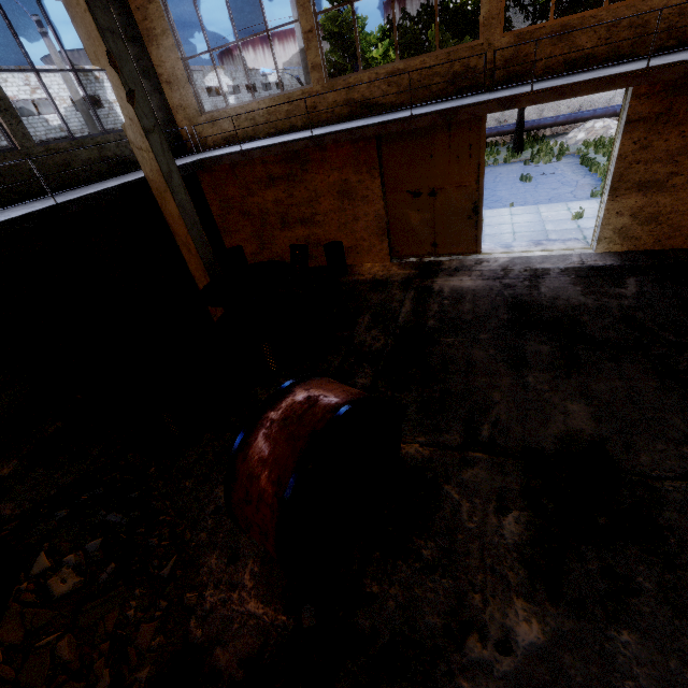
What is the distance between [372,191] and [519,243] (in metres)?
5.17

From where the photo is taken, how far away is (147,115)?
6.46 meters

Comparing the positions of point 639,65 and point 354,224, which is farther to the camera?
point 354,224

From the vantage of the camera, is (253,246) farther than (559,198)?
No

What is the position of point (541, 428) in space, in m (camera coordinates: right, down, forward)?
(2.97, 1.27, 5.18)

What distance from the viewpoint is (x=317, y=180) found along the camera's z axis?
34.1 feet

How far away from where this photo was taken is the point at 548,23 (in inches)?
278

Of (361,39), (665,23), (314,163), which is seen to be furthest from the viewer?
(361,39)

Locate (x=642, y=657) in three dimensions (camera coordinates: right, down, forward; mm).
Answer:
(2678, 2813, 3088)

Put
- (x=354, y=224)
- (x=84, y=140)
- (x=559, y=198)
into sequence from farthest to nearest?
(x=559, y=198) → (x=354, y=224) → (x=84, y=140)

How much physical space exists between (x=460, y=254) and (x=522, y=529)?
27.4ft

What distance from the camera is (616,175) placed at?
8.11 metres

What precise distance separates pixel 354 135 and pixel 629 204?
689 centimetres

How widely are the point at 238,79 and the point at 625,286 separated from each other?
183ft

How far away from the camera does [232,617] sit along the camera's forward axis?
395cm

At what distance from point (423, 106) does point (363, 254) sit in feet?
14.4

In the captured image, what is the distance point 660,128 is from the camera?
740 centimetres

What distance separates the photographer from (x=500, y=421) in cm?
541

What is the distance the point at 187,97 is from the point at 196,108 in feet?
1.10

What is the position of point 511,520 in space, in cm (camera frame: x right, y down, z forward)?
(205, 217, 421)

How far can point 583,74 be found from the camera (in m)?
6.54

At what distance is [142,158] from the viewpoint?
6.74 meters

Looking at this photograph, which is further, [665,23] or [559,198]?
[559,198]
